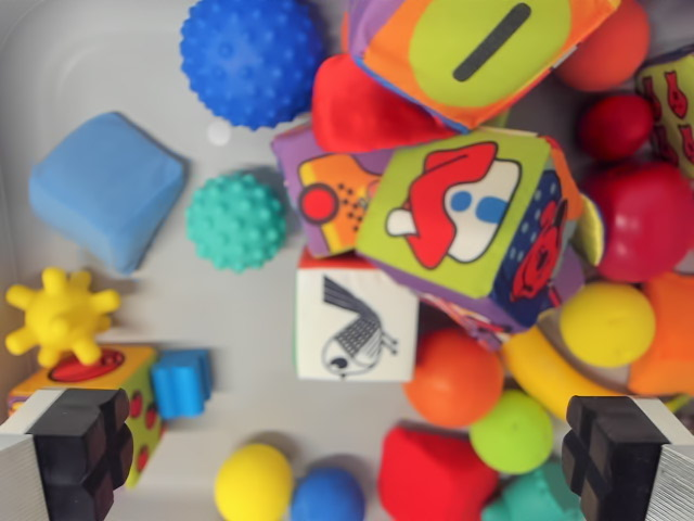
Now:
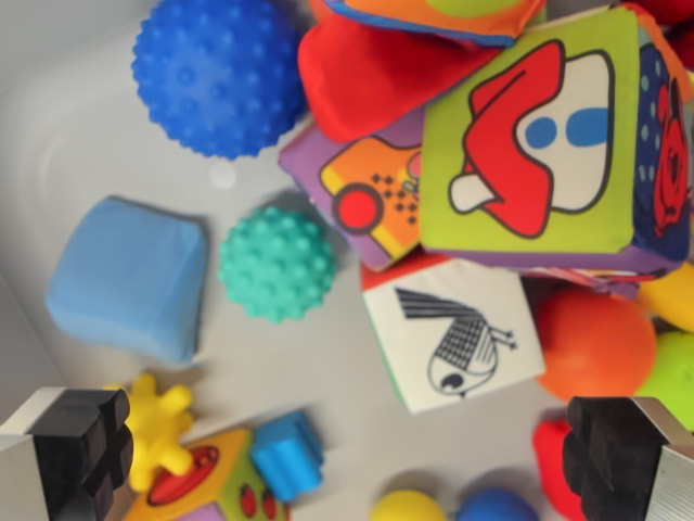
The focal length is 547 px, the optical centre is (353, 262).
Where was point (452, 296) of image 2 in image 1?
[364, 298]
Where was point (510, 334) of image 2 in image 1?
[395, 342]
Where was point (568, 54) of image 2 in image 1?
[498, 156]
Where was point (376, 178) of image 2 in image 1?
[341, 187]
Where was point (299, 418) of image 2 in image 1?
[204, 355]
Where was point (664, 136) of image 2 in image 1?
[540, 235]
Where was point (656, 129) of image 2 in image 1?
[535, 228]
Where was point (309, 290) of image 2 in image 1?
[255, 252]
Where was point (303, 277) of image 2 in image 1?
[254, 240]
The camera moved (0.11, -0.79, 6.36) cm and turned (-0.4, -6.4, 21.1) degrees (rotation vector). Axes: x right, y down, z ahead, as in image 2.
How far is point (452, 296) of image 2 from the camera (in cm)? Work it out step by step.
In image 1: (364, 298)
Lens distortion: small
With the camera's turn undone = (364, 298) rotated by (0.4, 6.4, -21.1) degrees = (436, 277)
Shift in y = 277 - 296 = -19 px
Pixels from centre = 277 - 262 = 15 px
Depth = (focal length * move down - pixels from centre * move ahead) / shift = (547 * (-0.79) - 15 * 6.36) / (-19) = (-432.13 - 95.4) / (-19) = -527.53 / (-19) = 27.8 cm
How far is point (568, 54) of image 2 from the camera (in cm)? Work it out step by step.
In image 1: (498, 156)
Lens distortion: small
With the camera's turn undone = (498, 156) rotated by (0.4, 6.4, -21.1) degrees = (513, 91)
Shift in x = 513 - 568 = -55 px
Pixels from centre = 513 - 353 = 160 px
Depth = (focal length * move right - pixels from centre * move ahead) / shift = (547 * 0.11 - 160 * 6.36) / (-55) = (60.17 - 1017.6) / (-55) = -957.43 / (-55) = 17.4 cm
